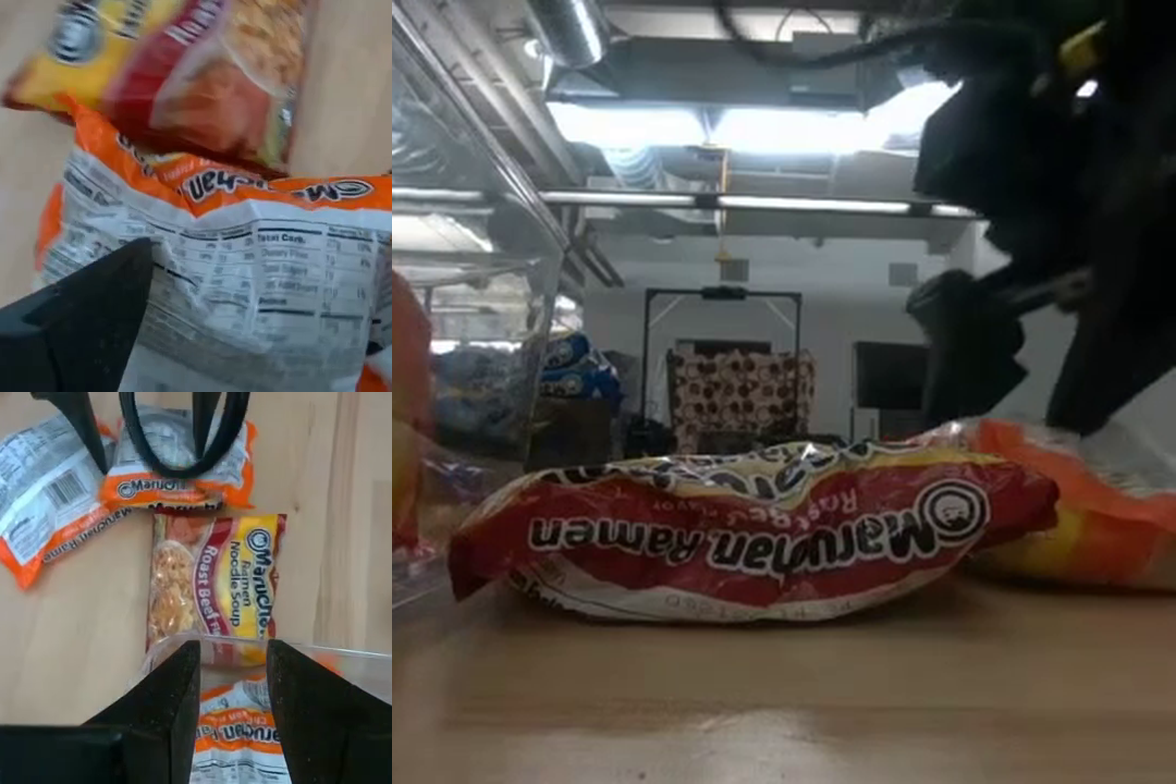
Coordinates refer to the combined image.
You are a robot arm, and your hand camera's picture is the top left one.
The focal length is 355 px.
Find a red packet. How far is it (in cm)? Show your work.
Position in the image: (210, 76)
Edges: (46, 42), (300, 87)
Span in the image = √((300 − 46)² + (87 − 42)²) = 258 px
Physical span ≈ 10.6 cm
Distance from the camera = focal length × physical span / span in the image = 355 × 10.6 / 258 = 14.6 cm
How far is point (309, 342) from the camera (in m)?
0.10
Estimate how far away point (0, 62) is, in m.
0.19
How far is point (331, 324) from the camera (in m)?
0.10
